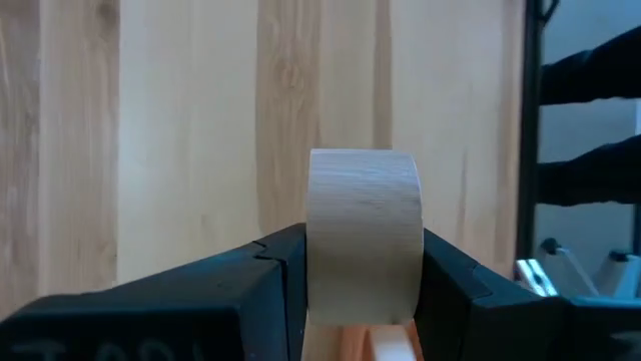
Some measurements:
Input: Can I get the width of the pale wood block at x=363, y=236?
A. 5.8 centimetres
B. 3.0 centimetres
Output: B
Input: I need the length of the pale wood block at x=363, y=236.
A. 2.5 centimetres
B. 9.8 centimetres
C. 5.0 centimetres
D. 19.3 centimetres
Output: C
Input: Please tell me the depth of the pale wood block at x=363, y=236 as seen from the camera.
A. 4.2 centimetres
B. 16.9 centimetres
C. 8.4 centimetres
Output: C
